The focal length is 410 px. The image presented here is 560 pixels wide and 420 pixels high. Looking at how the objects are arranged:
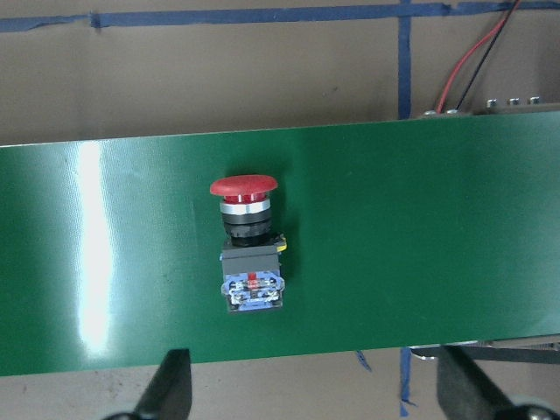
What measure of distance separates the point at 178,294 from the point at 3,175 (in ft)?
0.43

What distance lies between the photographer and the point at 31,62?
0.31m

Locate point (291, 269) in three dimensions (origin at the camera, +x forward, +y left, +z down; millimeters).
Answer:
(266, -7, 39)

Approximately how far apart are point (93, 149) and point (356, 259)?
18.0 cm

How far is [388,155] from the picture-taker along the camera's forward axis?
0.847ft

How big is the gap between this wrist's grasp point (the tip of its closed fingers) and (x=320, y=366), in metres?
0.21

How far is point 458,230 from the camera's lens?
10.50 inches

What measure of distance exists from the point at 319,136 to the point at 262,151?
37 millimetres

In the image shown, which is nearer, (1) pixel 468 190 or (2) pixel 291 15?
(1) pixel 468 190

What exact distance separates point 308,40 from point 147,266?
204 mm

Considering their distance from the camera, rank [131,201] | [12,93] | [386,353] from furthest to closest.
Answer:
1. [386,353]
2. [12,93]
3. [131,201]

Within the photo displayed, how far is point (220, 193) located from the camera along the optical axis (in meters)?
0.23

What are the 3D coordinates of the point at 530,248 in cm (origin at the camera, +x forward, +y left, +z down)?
(27.0, -16.6, 2.5)

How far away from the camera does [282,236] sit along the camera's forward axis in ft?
0.84

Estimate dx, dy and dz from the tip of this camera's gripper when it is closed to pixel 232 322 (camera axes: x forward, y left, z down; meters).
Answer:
(0.108, 0.044, 0.016)

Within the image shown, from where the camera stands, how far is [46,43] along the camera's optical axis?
305 mm

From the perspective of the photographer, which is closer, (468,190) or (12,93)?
(468,190)

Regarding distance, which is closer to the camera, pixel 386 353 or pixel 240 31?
pixel 240 31

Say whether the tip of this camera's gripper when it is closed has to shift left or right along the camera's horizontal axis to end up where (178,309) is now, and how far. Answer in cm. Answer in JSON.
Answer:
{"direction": "left", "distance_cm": 7.9}

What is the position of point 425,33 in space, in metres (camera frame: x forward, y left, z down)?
(0.315, -0.111, -0.137)

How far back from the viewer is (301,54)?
31.3 centimetres

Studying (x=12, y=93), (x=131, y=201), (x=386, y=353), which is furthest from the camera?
(x=386, y=353)

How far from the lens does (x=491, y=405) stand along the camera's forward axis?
0.11m

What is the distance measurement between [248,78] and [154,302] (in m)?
0.18

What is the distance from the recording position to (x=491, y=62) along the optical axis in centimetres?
32.0

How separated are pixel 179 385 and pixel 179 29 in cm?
26.6

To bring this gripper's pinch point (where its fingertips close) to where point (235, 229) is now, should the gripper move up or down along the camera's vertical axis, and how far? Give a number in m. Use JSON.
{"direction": "up", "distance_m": 0.046}
